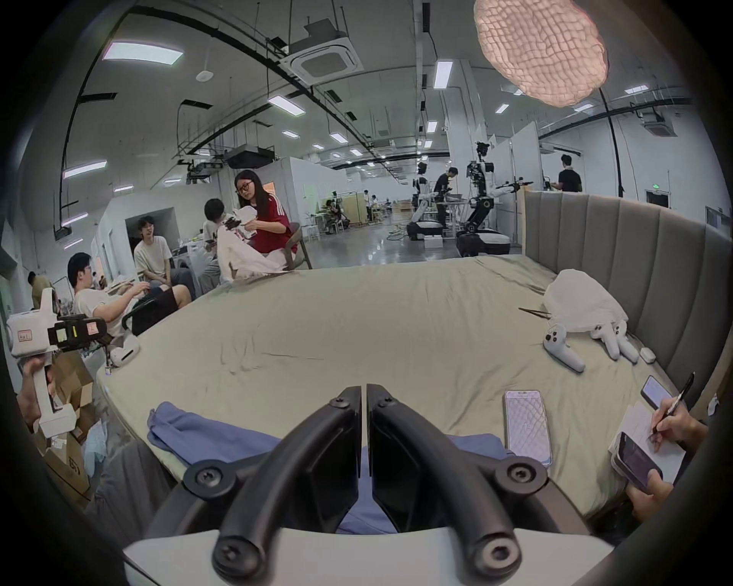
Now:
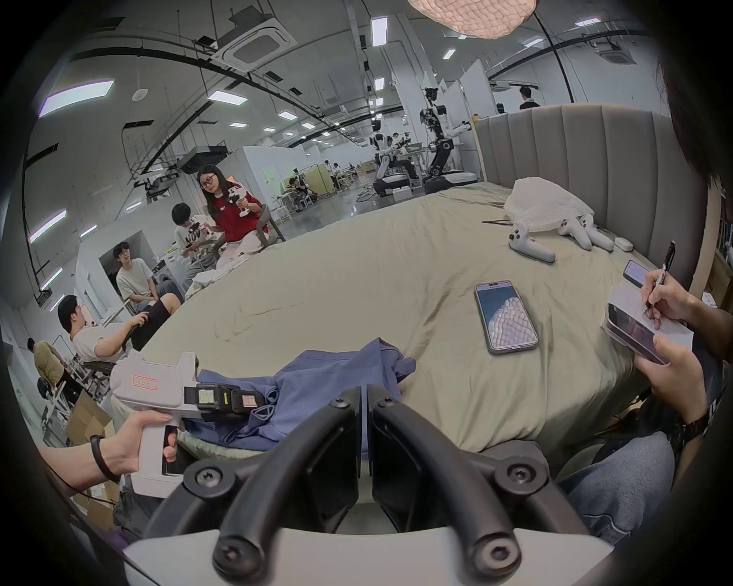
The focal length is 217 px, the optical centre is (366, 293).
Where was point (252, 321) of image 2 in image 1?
[264, 360]
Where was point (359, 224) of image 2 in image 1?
[392, 276]
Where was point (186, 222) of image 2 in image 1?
[216, 219]
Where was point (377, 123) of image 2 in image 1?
[423, 166]
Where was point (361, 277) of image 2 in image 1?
[389, 349]
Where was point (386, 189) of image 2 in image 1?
[418, 234]
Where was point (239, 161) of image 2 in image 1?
[283, 170]
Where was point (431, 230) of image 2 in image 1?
[467, 306]
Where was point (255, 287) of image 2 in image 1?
[273, 317]
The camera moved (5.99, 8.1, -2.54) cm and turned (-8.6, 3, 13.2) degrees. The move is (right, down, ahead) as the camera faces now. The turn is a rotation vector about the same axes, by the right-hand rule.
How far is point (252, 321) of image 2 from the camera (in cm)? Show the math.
Match in image 1: (264, 360)
Lens distortion: too large to triangulate
Depth by eye ≈ 53.9 cm
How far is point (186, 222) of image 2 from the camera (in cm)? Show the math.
Match in image 1: (216, 219)
Lens distortion: too large to triangulate
Depth by eye ≈ 164.7 cm
